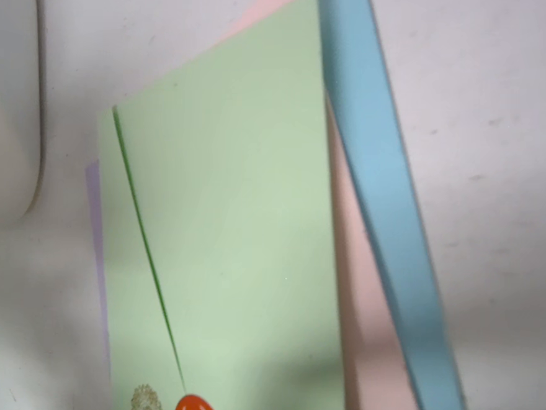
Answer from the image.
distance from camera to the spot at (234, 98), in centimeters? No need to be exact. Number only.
12
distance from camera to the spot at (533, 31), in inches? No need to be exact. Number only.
3
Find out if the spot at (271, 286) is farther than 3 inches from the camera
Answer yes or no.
yes
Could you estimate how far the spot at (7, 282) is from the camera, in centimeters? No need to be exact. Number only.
27
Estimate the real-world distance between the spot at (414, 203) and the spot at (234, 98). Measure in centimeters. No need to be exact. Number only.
6
